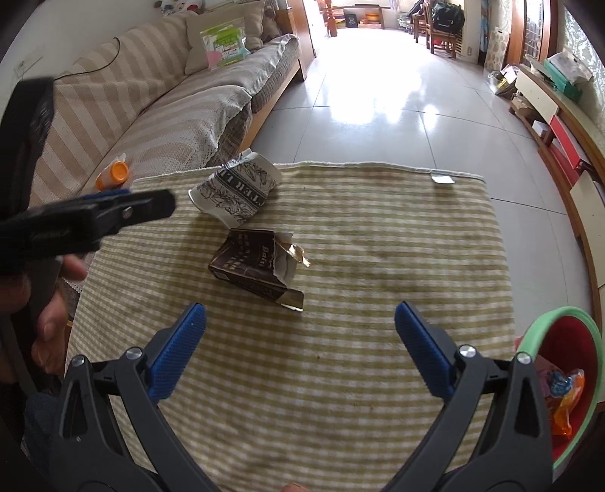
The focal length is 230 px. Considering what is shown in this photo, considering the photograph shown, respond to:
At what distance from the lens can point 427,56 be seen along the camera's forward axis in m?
1.552

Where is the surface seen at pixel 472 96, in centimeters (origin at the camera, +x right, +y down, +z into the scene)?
(120.4, -99.0, 107.6)

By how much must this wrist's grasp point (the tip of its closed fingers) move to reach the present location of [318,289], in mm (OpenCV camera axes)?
(13, 6, 56)

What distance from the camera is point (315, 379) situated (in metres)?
0.148

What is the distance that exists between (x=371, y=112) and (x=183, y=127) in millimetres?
939

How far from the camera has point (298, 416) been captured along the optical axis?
0.134 metres

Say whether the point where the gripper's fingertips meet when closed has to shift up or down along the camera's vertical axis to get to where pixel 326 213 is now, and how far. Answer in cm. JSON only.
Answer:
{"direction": "up", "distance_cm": 5.9}

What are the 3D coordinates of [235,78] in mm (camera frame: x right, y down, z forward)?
(-256, -615, 722)

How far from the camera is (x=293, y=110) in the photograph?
118.8 centimetres

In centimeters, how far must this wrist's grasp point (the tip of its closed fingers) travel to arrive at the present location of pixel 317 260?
7.2

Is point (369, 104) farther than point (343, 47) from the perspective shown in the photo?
No

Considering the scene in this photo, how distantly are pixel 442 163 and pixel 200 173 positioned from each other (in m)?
0.912

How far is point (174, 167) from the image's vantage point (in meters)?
0.468

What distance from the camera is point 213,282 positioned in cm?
20.6

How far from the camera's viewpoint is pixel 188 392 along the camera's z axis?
0.501 feet

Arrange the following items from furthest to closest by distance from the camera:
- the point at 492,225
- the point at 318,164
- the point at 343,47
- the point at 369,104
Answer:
the point at 343,47, the point at 369,104, the point at 318,164, the point at 492,225

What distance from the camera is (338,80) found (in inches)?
52.99

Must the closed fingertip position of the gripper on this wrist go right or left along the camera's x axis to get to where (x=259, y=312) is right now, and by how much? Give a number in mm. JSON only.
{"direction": "left", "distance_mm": 36}

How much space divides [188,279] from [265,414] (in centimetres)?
14.5

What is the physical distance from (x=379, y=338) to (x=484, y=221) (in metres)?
0.156

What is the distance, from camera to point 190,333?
9.0 cm

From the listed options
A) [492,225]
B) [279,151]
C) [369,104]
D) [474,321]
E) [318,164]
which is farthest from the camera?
[369,104]

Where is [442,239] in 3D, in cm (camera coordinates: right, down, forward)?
(12.8, 0.2, 18.3)

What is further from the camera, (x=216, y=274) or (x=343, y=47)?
(x=343, y=47)

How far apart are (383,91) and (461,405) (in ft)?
5.133

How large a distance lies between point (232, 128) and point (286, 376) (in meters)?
0.699

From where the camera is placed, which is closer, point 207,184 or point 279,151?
point 207,184
